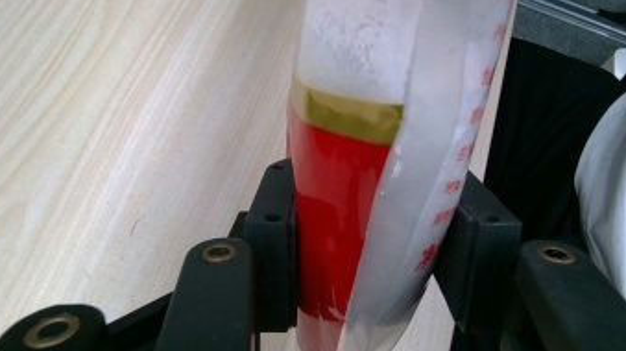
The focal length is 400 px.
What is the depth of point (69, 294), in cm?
19.7
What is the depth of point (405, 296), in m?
0.09
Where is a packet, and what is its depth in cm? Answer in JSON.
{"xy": [405, 28], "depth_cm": 6.3}
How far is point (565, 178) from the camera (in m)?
0.33
